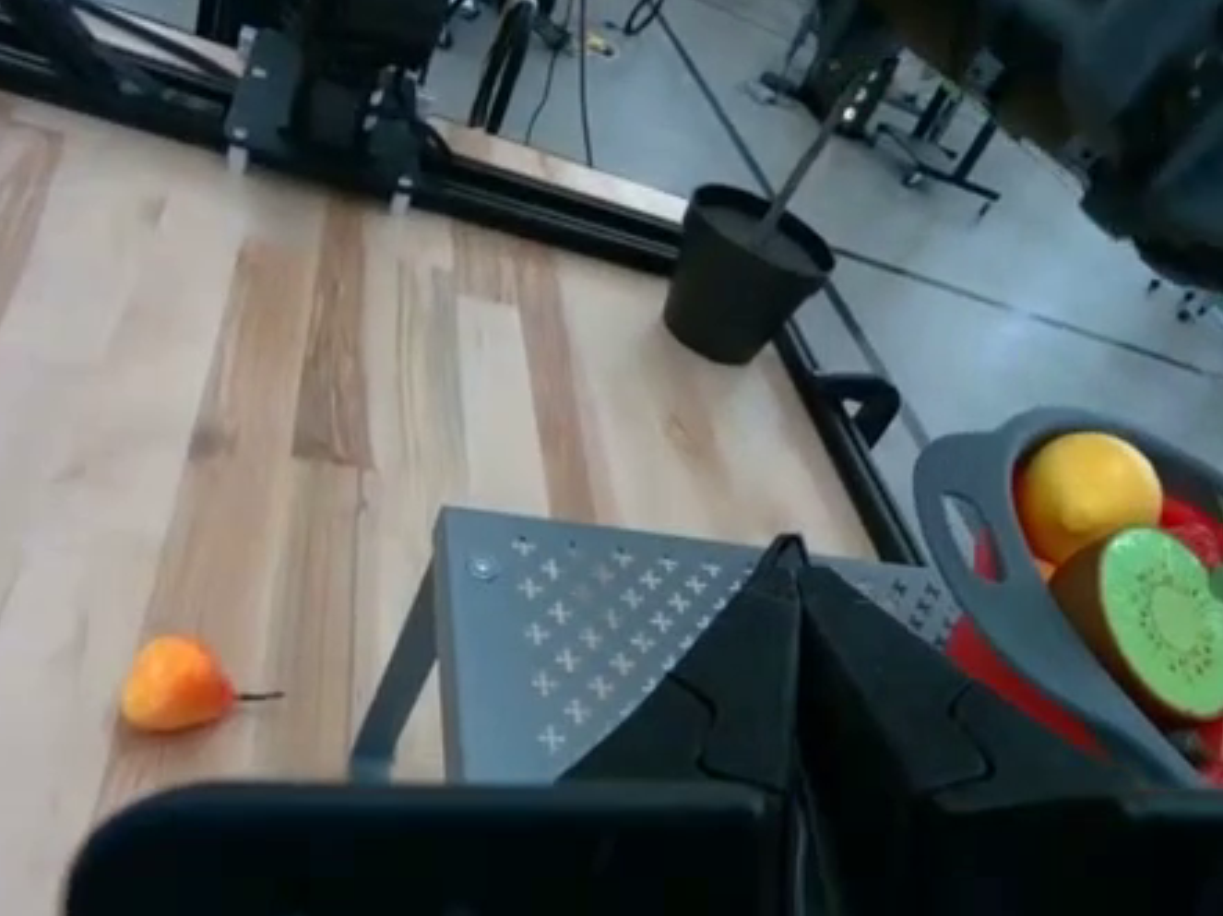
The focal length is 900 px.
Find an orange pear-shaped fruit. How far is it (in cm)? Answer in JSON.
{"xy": [175, 698], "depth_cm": 30.5}
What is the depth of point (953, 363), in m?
3.256
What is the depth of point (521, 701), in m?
0.228
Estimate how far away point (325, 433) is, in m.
0.458
